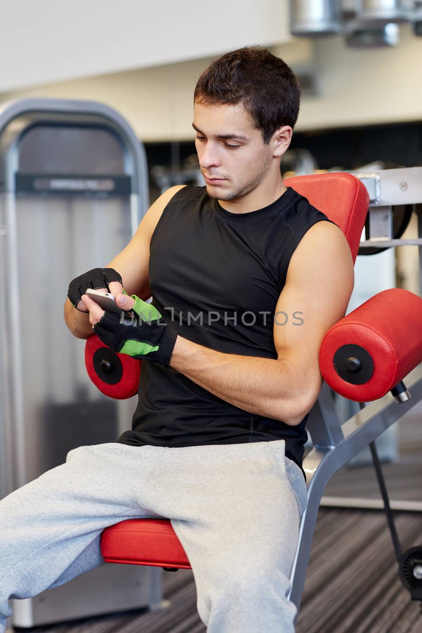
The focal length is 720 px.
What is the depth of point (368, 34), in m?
3.500
